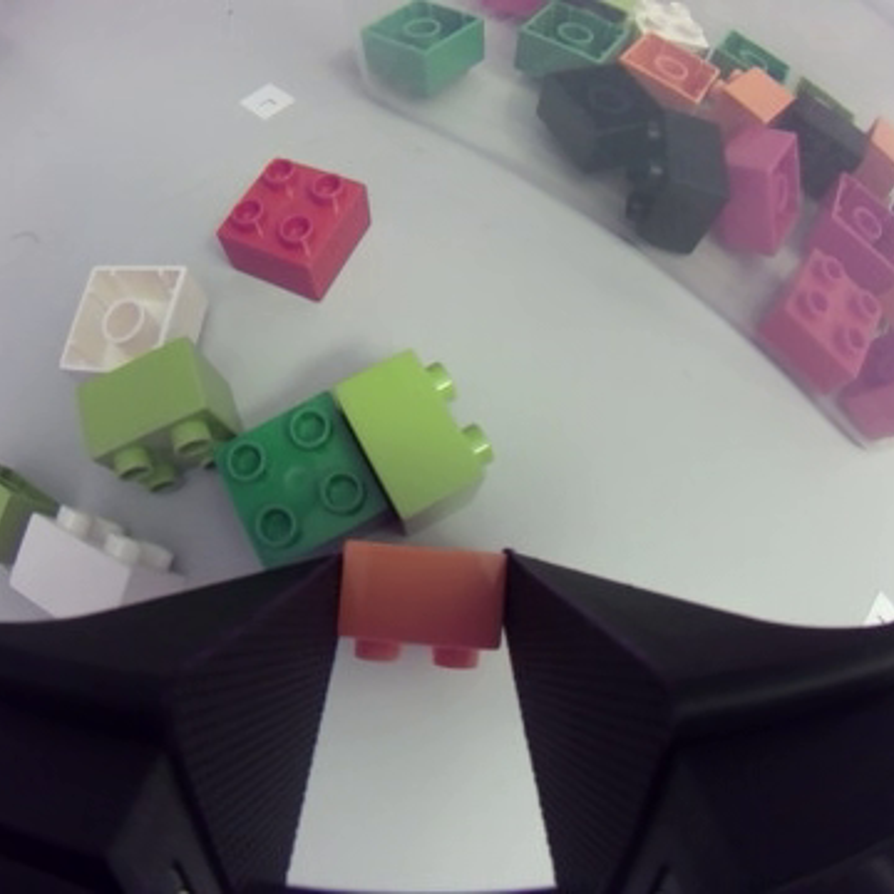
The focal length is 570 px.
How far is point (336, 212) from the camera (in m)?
0.144
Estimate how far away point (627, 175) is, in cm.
13.6
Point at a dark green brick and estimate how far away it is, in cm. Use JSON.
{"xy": [301, 480], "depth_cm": 12.2}
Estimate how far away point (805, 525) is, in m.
0.138
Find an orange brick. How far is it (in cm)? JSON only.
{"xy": [420, 597], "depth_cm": 9.9}
